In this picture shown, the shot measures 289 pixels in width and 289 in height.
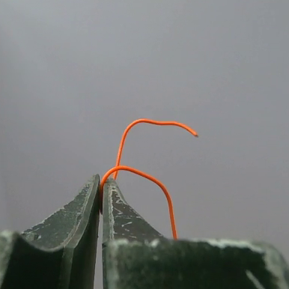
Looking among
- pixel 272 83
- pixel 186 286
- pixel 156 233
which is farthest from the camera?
pixel 272 83

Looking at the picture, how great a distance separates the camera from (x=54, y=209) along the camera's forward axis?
68.7cm

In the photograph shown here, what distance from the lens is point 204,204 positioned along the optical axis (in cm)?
72.1

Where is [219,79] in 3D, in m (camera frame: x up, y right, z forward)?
(0.134, 0.153, 0.620)

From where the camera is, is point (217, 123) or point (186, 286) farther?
point (217, 123)

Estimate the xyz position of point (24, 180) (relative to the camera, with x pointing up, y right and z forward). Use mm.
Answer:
(-84, -279, 656)

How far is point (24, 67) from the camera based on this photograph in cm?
57.2

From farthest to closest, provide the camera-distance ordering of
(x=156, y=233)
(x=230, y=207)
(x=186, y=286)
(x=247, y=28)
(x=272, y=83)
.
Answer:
(x=230, y=207), (x=272, y=83), (x=247, y=28), (x=156, y=233), (x=186, y=286)

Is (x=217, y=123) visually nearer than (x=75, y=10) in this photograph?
No

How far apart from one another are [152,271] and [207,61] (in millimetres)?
613

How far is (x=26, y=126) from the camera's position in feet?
2.018

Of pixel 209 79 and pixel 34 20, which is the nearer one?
pixel 34 20

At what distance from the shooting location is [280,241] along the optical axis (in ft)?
2.537

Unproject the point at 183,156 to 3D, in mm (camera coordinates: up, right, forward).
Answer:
(-28, 86, 676)

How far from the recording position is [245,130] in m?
0.665

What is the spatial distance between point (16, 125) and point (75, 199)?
0.567 metres

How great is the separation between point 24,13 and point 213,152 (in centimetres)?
48.8

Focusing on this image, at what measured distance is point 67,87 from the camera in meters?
0.595

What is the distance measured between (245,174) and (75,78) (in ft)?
1.442

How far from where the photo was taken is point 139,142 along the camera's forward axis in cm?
65.6

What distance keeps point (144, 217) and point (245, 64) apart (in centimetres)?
40.7

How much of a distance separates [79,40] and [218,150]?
0.380 meters

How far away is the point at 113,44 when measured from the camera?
57.4 centimetres
